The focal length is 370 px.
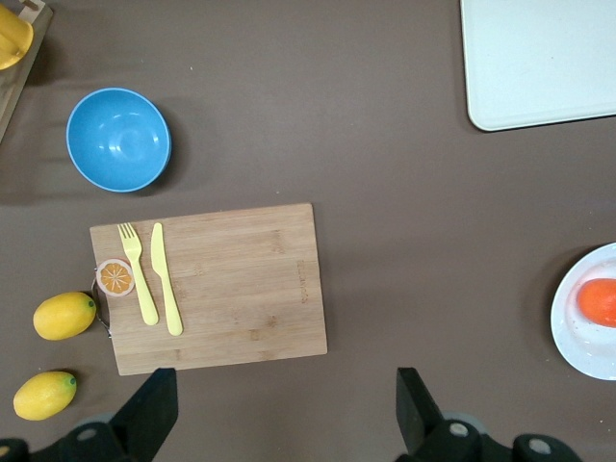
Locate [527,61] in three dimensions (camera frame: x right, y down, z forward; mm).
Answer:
(317, -254, 540)

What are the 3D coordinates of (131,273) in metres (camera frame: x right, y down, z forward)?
(-0.268, 0.058, 0.554)

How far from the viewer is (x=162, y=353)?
0.579 metres

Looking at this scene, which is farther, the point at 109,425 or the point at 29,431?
the point at 29,431

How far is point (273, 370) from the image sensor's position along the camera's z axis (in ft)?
1.963

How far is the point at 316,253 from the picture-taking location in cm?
56.1

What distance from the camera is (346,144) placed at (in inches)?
21.73

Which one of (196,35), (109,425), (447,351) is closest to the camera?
(109,425)

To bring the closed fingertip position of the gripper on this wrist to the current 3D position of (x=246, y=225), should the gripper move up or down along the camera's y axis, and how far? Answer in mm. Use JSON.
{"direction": "up", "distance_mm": 76}

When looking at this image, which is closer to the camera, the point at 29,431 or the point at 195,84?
the point at 195,84

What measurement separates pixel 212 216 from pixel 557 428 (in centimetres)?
67.2

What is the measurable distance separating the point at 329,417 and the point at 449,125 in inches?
19.64

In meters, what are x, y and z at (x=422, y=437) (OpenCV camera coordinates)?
(0.034, 0.062, 0.113)

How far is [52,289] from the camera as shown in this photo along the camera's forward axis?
22.45 inches

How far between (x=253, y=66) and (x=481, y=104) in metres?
0.338

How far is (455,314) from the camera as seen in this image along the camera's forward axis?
23.39 inches

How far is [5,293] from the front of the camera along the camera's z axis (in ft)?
1.869

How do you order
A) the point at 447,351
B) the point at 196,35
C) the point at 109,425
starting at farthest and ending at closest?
the point at 447,351 → the point at 196,35 → the point at 109,425

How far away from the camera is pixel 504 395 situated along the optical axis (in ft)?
2.023

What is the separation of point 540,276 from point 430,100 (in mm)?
328

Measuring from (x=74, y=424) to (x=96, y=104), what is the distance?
1.662 feet

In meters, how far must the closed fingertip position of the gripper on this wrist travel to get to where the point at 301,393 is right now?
0.483

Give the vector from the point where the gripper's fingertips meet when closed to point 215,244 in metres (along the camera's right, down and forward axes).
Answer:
(-0.132, -0.048, 0.391)

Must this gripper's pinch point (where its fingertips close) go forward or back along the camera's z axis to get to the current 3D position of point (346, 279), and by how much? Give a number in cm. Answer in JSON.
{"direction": "forward", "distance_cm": 41.6}

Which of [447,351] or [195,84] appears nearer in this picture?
[195,84]

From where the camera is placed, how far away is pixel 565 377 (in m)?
0.616

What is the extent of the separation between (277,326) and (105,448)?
48.7 cm
